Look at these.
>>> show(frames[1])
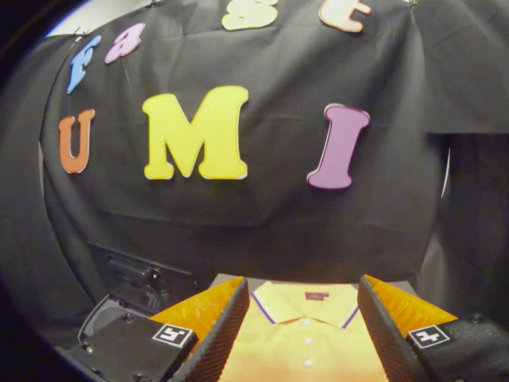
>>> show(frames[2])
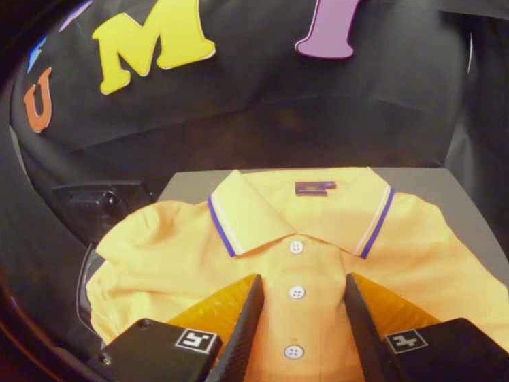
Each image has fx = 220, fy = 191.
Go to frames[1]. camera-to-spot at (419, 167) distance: 20.3 in.
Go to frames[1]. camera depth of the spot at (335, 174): 23.8 in.
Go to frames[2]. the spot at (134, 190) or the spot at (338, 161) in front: The spot at (134, 190).
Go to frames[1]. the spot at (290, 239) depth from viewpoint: 26.8 in.
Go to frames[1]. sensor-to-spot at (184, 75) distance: 23.2 in.
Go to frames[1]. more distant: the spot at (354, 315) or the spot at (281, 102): The spot at (281, 102).
